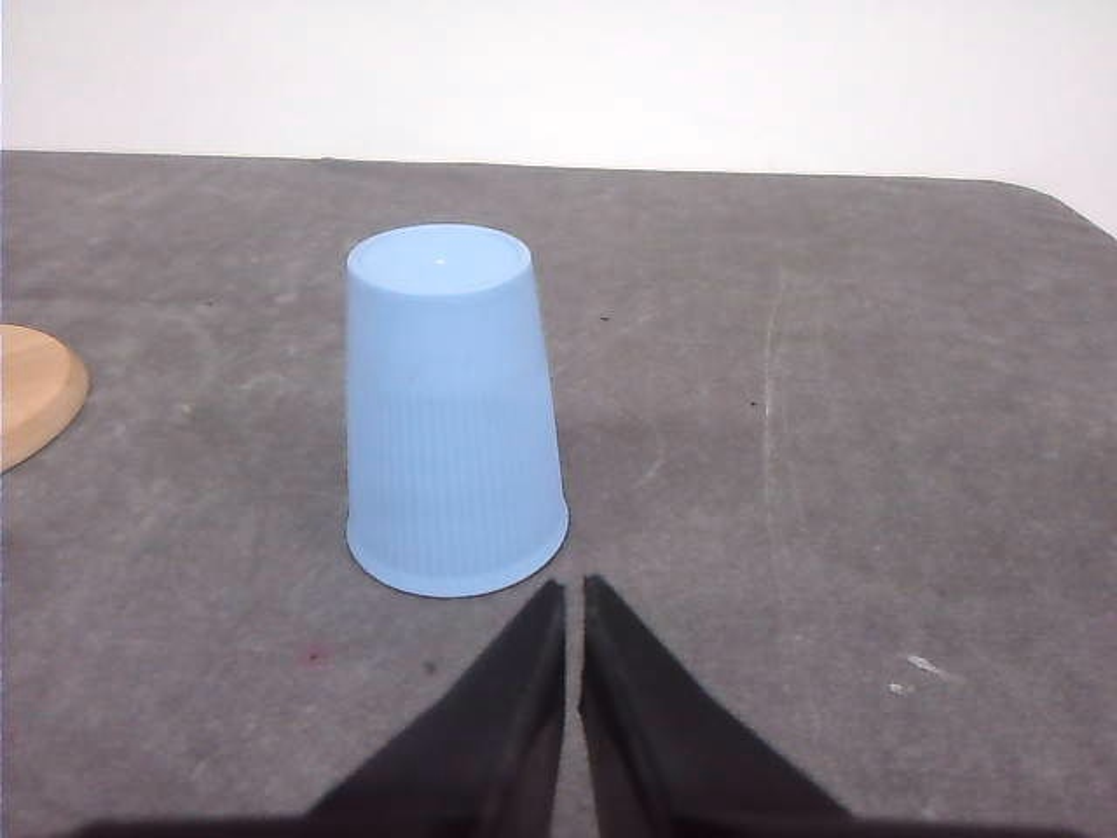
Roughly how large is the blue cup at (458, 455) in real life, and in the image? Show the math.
Actual size ≈ 12.6 cm
Edges: (458, 224), (458, 596)
Size in pixels = 596 - 224 = 372 px
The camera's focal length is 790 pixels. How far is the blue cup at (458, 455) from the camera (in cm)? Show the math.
Distance = focal length · actual size / size in pixels = 790 · 12.6 / 372 = 26.8 cm
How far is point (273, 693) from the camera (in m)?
0.238
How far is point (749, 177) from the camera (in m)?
0.685
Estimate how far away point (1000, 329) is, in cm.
45.4
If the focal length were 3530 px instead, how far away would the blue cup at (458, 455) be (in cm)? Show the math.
Distance = focal length · actual size / size in pixels = 3530 · 12.6 / 372 = 119.6 cm
